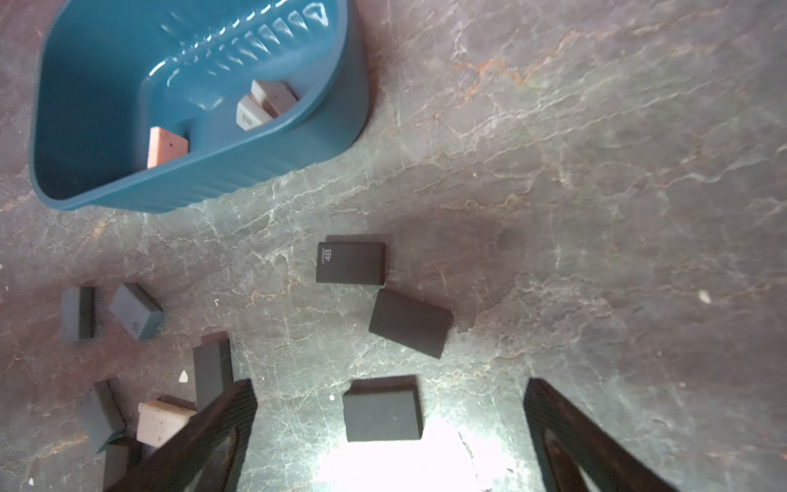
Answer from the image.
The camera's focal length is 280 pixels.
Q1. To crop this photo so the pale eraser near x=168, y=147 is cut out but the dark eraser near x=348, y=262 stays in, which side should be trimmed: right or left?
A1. Left

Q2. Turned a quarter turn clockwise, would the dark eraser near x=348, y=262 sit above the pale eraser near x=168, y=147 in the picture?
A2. No

